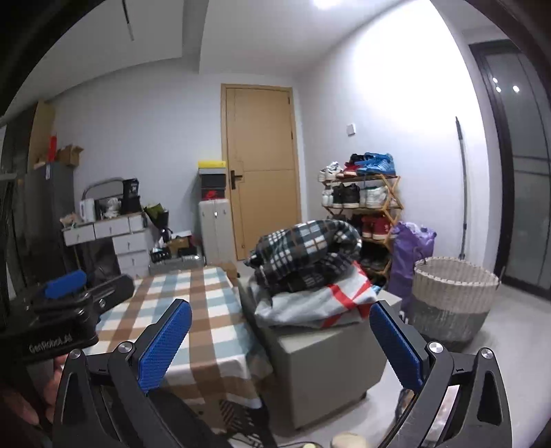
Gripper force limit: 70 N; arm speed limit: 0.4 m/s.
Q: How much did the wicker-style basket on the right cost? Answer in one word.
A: Unknown
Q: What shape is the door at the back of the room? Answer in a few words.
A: A tall rectangle
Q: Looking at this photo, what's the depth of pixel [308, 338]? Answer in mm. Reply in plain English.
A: Depth: 394 millimeters.
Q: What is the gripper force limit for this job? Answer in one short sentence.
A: The gripper force limit is 70 N.
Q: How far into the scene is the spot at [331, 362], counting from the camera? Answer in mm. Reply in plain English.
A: It's roughly 414 millimeters from the lens.
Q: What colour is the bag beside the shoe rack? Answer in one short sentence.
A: The bag is purple.
